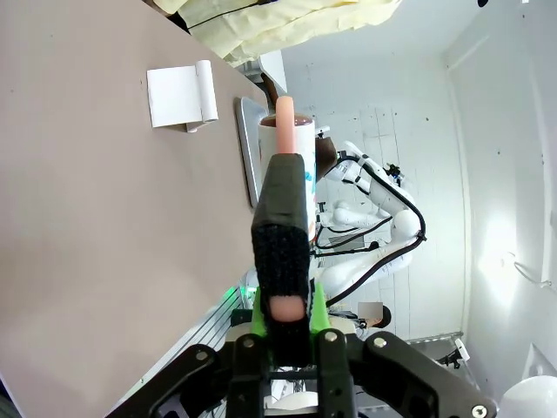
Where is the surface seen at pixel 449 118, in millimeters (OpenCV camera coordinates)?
(2153, -1388, 3558)

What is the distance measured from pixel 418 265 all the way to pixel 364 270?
3.388 metres

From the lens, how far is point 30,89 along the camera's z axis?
0.233 metres

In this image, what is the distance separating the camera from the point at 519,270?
2230 millimetres

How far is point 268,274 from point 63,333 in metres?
0.294

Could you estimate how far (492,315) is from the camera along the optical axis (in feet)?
9.445

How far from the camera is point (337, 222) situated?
2.359 meters

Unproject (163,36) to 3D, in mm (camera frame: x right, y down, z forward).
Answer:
(-233, -363, 498)

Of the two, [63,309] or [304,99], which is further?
[304,99]

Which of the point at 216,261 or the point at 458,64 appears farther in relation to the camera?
the point at 458,64

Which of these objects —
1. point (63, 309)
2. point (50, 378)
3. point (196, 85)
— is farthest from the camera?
point (196, 85)

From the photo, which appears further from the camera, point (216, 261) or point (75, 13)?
point (216, 261)

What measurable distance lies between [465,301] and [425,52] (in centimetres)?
339.5

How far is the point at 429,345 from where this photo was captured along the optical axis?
3.968 metres

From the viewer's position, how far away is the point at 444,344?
3869mm

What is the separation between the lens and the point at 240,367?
9.2 centimetres

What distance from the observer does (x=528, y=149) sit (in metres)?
1.875

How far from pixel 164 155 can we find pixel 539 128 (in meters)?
2.400

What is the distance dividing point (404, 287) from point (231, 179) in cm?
395.3

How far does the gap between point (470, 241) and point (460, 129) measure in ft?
4.781

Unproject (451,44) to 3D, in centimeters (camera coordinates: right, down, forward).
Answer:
(195.2, -211.0, 289.5)

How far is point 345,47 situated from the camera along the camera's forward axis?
3431 mm

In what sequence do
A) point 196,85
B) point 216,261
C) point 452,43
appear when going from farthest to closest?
point 452,43, point 216,261, point 196,85
